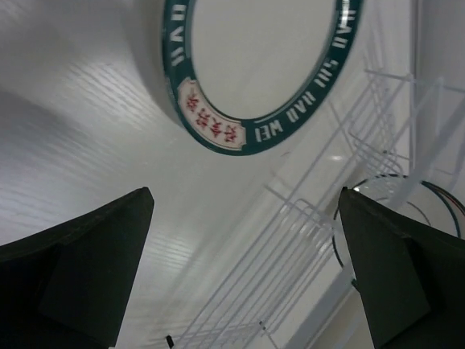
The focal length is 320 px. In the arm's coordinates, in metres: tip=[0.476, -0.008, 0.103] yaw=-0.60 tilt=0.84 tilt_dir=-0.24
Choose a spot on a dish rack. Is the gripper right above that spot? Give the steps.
Dish rack: at (257, 296)
Where the gripper would land: (156, 138)
Offset right in the image ≈ 0.104 m
Offset up in the image ≈ -0.312 m
Image right, in the arm's axes = (cos(yaw), sin(yaw)) = (cos(-0.60), sin(-0.60)) = (0.825, -0.565)
Image up, in the arm's axes = (-sin(yaw), cos(yaw)) = (0.565, 0.825)
Move = offset right × image right + offset up × image up = 0.104 × (0.825, -0.565) + (-0.312) × (0.565, 0.825) = (-0.090, -0.316) m
Target = tip + move = (0.476, -0.008) + (-0.090, -0.316) = (0.386, -0.324) m
Length of the move = √((-0.090)² + (-0.316)²) = 0.329 m
Lined up (within 0.02 m)? 0.329 ≥ 0.02, so no
